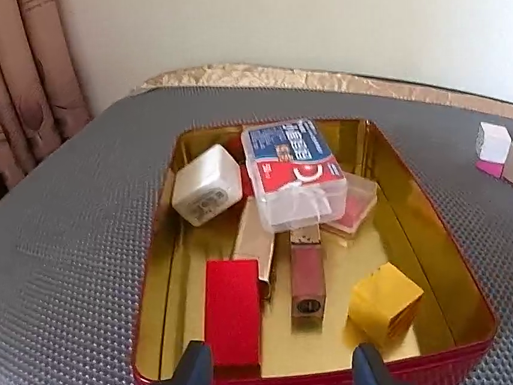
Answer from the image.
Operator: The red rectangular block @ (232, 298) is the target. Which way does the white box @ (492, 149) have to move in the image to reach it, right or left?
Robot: left
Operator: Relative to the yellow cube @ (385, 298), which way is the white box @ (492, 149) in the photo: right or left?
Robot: right
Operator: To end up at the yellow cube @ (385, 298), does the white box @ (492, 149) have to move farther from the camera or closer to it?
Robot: closer
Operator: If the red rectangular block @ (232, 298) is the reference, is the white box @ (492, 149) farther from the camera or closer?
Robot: farther
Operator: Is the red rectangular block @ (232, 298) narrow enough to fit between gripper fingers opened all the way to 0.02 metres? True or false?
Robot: False
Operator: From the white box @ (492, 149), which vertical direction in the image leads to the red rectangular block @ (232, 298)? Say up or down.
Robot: down
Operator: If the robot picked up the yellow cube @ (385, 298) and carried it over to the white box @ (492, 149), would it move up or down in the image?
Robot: up
